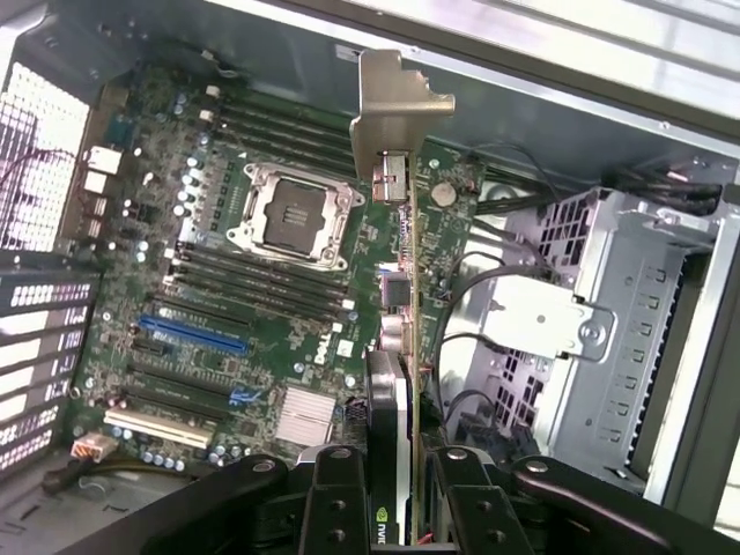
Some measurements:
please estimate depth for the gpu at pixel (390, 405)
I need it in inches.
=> Depth: 5.2 in.
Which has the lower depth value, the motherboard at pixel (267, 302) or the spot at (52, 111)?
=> The spot at (52, 111) is nearer the lens.
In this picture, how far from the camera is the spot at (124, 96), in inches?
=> Somewhere near 13.8 in.
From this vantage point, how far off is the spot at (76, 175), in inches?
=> That's 13.4 in.
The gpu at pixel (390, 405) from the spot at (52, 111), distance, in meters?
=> approx 0.313 m
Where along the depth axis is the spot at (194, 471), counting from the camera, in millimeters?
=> Looks like 373 mm.
